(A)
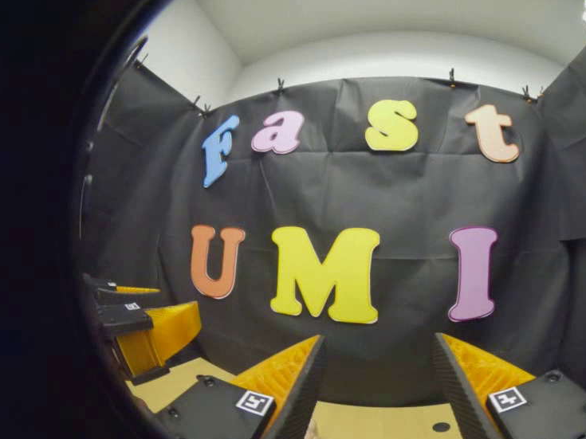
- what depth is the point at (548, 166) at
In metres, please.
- 0.572 metres from the camera.
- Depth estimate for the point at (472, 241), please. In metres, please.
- Looks like 0.563 metres.
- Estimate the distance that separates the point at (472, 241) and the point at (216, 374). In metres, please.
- About 1.099 metres, straight-line.
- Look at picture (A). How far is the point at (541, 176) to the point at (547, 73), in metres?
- Estimated: 1.021 metres.
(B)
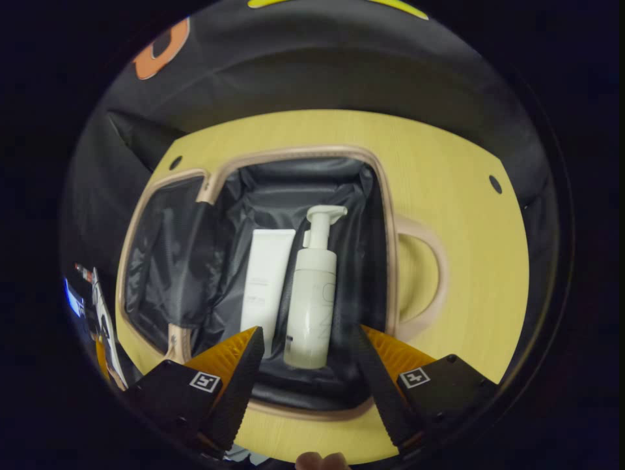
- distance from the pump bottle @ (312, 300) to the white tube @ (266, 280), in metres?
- About 0.072 metres apart.
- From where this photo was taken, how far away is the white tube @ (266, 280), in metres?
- The depth is 0.224 metres.
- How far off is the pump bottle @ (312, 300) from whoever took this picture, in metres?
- It's roughly 0.174 metres from the lens.
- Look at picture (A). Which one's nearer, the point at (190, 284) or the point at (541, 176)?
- The point at (541, 176) is closer.
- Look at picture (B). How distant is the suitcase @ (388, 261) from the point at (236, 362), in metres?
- 0.143 metres
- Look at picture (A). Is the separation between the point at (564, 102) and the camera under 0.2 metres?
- no
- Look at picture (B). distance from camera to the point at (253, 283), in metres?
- The depth is 0.224 metres.
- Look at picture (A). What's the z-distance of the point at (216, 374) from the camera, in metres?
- Around 0.820 metres.
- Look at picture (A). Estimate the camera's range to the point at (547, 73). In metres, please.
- 0.659 metres from the camera.
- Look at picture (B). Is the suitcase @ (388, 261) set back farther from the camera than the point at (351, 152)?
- no
